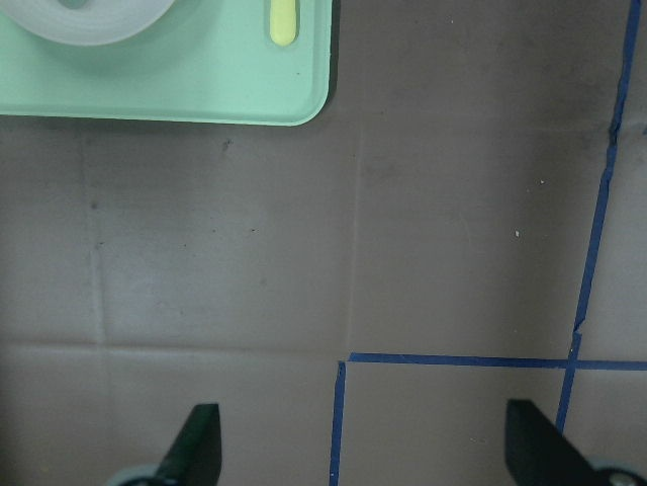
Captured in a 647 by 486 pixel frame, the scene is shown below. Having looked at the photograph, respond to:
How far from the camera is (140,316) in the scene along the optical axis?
0.472 m

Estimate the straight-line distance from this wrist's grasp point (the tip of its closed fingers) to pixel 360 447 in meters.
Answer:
0.386

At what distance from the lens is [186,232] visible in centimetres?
45.1

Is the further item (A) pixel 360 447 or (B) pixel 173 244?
(A) pixel 360 447

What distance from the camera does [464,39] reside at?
1.348 ft

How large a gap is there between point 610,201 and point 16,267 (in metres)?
0.577

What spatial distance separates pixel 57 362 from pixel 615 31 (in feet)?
2.032

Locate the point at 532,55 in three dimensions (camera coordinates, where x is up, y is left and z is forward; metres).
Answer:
(0.166, -0.182, 0.414)

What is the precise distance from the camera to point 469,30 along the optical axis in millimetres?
409

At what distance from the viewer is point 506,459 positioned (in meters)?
0.146

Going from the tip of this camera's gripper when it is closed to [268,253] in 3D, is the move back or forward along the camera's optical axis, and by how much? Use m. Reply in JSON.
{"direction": "forward", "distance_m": 0.296}

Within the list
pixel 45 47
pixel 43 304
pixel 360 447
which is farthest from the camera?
pixel 360 447

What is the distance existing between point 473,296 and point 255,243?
222 mm

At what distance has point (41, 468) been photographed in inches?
20.30

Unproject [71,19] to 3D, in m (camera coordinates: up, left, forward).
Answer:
(0.192, 0.219, 0.402)

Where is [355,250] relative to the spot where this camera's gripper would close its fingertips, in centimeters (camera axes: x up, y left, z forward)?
(5.0, -1.7, 29.6)

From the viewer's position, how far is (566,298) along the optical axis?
47.0cm

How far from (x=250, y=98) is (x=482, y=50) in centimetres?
21.0

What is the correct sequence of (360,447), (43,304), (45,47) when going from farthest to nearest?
(360,447) → (43,304) → (45,47)

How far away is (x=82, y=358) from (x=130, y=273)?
0.109 metres

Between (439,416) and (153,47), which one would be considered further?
(439,416)

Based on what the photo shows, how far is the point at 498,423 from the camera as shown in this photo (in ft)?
1.653

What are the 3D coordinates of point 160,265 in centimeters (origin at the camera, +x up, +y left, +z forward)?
(-2.2, 16.1, 45.9)

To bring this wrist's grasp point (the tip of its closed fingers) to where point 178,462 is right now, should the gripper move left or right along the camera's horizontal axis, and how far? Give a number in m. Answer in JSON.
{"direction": "left", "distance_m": 0.047}

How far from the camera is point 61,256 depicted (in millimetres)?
456

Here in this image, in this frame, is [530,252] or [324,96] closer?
[324,96]

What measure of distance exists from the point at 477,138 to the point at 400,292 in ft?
0.533
